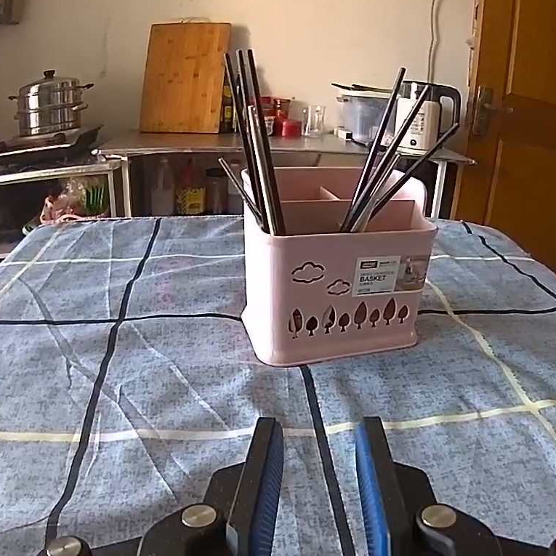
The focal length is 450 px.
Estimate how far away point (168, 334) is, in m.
0.378
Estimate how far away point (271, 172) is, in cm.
29.3
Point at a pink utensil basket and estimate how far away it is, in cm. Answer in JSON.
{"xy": [326, 293], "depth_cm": 34.7}
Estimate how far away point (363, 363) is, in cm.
36.6
